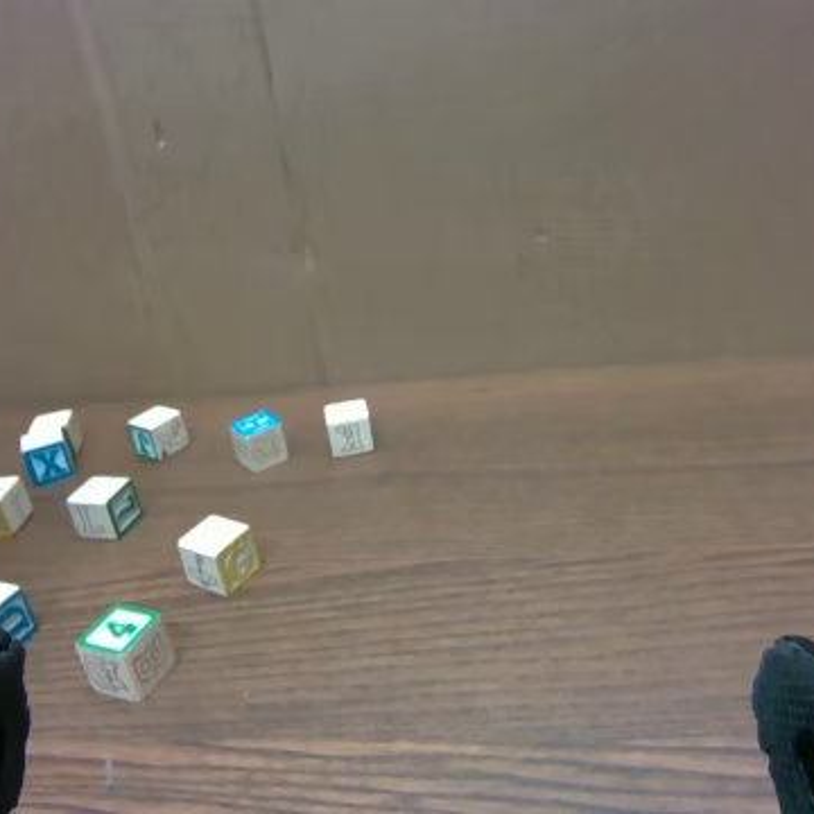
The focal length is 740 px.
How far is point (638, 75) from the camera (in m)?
0.53
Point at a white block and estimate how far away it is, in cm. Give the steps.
Location: (220, 555)
Edge pixels: (188, 579), (250, 530)
Size in the image = √((250 - 188)² + (579 - 530)²) = 79 px
Physical size ≈ 4.6 cm
Depth = focal length × physical size / size in the image = 740 × 4.6 / 79 = 43.1 cm
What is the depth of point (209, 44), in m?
0.55
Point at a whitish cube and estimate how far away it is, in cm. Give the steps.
Location: (105, 505)
Edge pixels: (105, 475), (105, 539)
Size in the image = 539 - 475 = 64 px
Physical size ≈ 4.1 cm
Depth = focal length × physical size / size in the image = 740 × 4.1 / 64 = 47.4 cm
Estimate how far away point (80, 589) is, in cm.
42.8
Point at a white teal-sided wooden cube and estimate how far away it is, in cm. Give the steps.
Location: (125, 645)
Edge pixels: (93, 687), (160, 620)
Size in the image = √((160 - 93)² + (687 - 620)²) = 95 px
Physical size ≈ 4.5 cm
Depth = focal length × physical size / size in the image = 740 × 4.5 / 95 = 35.1 cm
